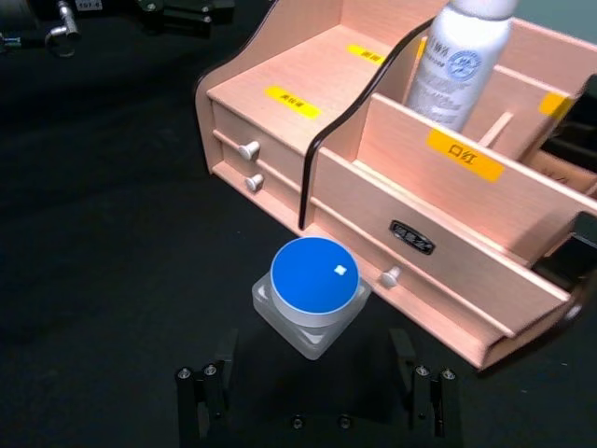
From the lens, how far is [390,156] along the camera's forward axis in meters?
0.273

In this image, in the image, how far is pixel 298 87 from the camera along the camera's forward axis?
0.956 feet

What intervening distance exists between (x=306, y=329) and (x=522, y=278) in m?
0.119

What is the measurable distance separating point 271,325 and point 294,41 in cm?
24.6

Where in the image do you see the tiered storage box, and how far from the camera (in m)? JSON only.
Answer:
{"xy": [309, 65], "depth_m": 0.312}

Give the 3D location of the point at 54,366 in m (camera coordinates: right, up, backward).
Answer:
(-0.155, -0.091, -0.233)

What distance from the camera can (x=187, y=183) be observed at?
33.3 cm

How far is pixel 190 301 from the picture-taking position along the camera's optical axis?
263mm

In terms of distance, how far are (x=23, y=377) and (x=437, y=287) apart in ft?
0.877

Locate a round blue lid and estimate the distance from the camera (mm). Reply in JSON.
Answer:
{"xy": [312, 289], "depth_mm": 214}

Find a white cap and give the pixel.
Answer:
(483, 7)

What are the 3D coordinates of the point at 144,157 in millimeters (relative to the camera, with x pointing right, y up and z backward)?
(-146, 64, -352)

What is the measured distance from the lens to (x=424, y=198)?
0.898ft

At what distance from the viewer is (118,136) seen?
368 millimetres

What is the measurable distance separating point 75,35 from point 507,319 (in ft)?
1.132

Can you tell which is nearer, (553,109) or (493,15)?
(493,15)

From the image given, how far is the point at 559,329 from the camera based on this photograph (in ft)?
0.573

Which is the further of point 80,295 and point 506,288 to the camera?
point 80,295

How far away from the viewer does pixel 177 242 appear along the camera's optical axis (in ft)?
0.963

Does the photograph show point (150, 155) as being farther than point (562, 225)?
Yes
